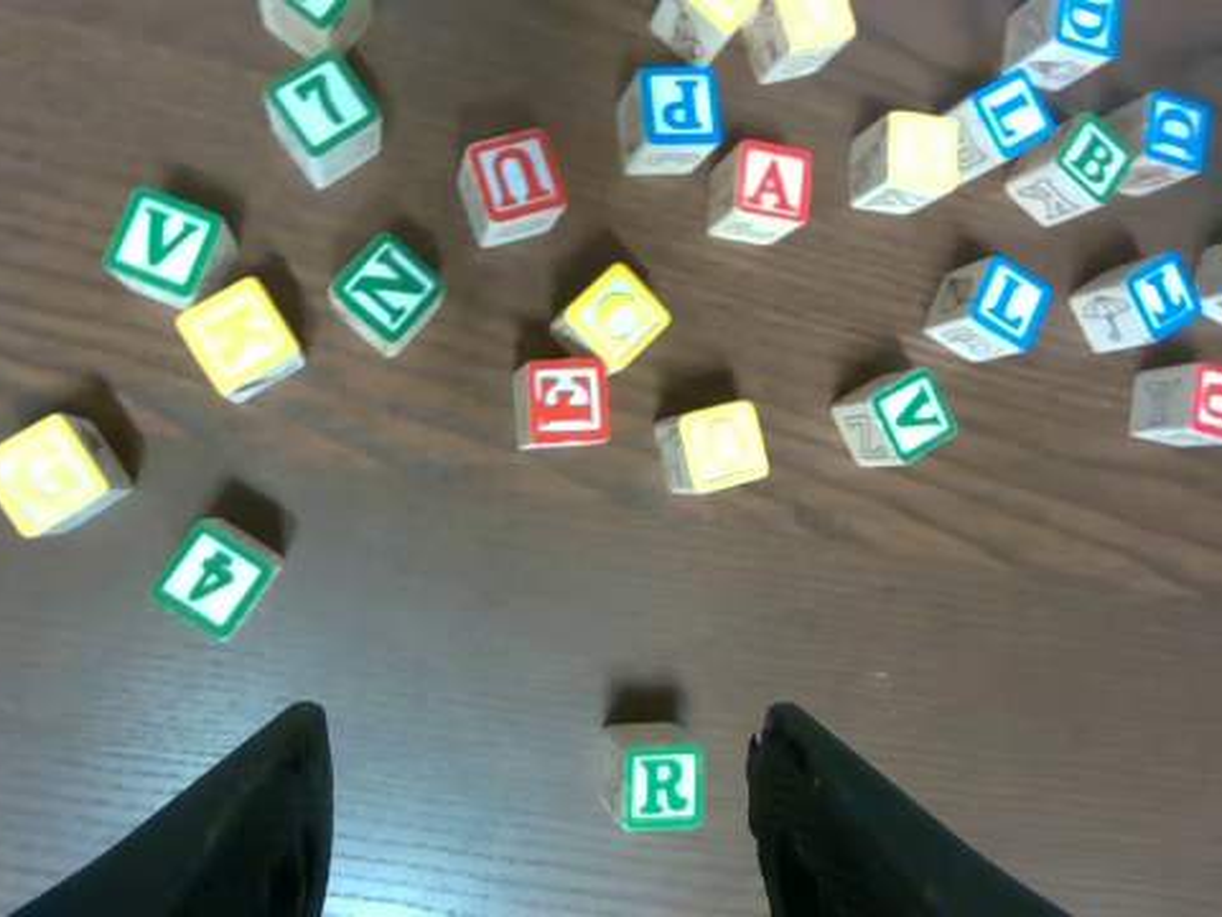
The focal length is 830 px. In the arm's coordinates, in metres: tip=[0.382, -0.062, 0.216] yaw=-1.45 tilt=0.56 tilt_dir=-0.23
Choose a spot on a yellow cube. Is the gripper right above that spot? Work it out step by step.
Yellow cube: at (617, 317)
Going straight down, the gripper lands at: (408, 586)
Error right in the picture ≈ 0.070 m
Error up in the picture ≈ 0.099 m
Picture right, in the arm's axes = (cos(yaw), sin(yaw)) = (cos(-1.45), sin(-1.45)) = (0.121, -0.993)
Picture up, in the arm's axes = (-sin(yaw), cos(yaw)) = (0.993, 0.121)
Move = error right × picture right + error up × picture up = 0.070 × (0.121, -0.993) + 0.099 × (0.993, 0.121) = (0.107, -0.058) m
Goal = tip + move = (0.382, -0.062) + (0.107, -0.058) = (0.489, -0.120) m
Length of the move = √(0.107² + (-0.058)²) = 0.122 m
Lined up (within 0.02 m)? 0.122 ≥ 0.02, so no
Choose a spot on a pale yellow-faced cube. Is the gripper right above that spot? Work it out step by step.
Pale yellow-faced cube: at (714, 449)
Going straight down, the gripper lands at: (408, 586)
Error right in the picture ≈ 0.108 m
Error up in the picture ≈ 0.052 m
Picture right, in the arm's axes = (cos(yaw), sin(yaw)) = (cos(-1.45), sin(-1.45)) = (0.121, -0.993)
Picture up, in the arm's axes = (-sin(yaw), cos(yaw)) = (0.993, 0.121)
Move = error right × picture right + error up × picture up = 0.108 × (0.121, -0.993) + 0.052 × (0.993, 0.121) = (0.065, -0.101) m
Goal = tip + move = (0.382, -0.062) + (0.065, -0.101) = (0.447, -0.163) m
Length of the move = √(0.065² + (-0.101)²) = 0.120 m
Lined up (within 0.02 m)? 0.120 ≥ 0.02, so no
